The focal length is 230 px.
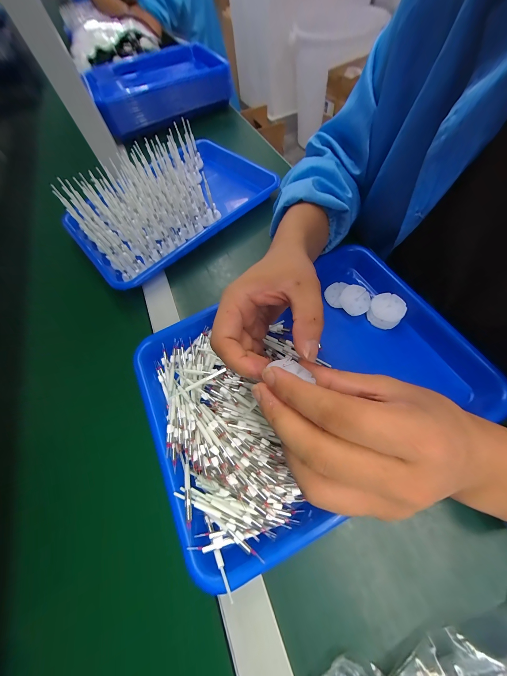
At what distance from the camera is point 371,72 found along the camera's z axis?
0.23 metres

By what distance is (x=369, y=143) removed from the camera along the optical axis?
0.850 ft

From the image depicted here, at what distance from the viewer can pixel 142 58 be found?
640 mm

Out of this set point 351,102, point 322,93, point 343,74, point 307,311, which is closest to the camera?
point 307,311

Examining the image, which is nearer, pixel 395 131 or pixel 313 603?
pixel 313 603

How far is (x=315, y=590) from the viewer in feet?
0.65

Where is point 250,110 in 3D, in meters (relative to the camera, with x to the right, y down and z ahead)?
(-0.013, -1.052, 1.068)

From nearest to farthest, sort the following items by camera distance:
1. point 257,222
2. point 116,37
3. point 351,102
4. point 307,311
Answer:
1. point 307,311
2. point 351,102
3. point 257,222
4. point 116,37

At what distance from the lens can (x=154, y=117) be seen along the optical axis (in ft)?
1.81

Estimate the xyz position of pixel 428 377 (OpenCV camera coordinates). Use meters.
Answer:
(0.193, 0.044, 0.255)

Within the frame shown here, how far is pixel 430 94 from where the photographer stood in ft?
0.62

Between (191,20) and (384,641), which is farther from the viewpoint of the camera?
(191,20)

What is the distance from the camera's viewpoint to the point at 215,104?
0.56m

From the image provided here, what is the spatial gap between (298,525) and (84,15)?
1244mm

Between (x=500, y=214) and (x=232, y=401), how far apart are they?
11.85 inches

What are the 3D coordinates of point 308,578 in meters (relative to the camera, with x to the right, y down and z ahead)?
(0.049, 0.212, 0.203)

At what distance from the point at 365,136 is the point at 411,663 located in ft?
1.53

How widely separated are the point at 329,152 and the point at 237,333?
0.878 feet

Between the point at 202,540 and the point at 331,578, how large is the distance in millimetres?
117

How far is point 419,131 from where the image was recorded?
0.686 ft

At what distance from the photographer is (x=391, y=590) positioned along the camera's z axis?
7.40 inches

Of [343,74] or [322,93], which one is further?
[322,93]

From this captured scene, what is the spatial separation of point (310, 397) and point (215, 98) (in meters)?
0.75
